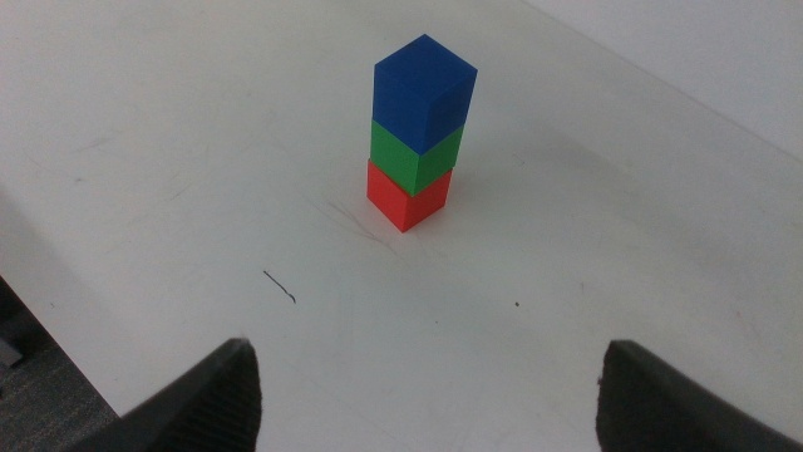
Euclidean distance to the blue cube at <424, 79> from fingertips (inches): 11.1
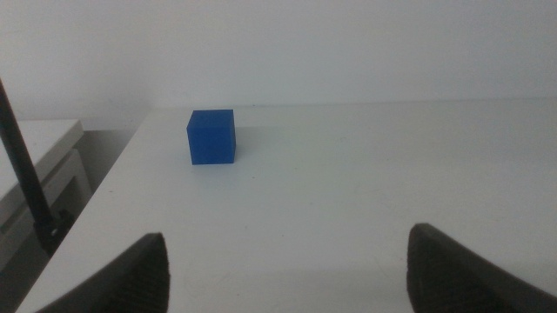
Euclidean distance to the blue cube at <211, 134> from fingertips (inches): 14.4
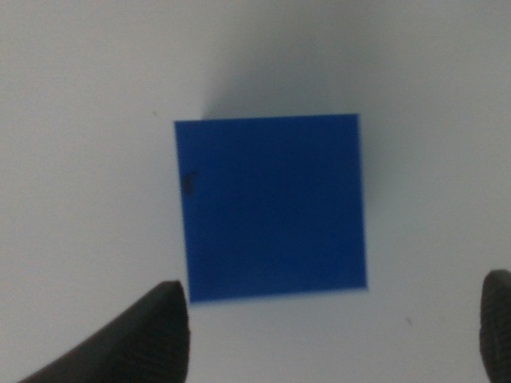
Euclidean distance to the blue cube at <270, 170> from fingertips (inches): 1.7
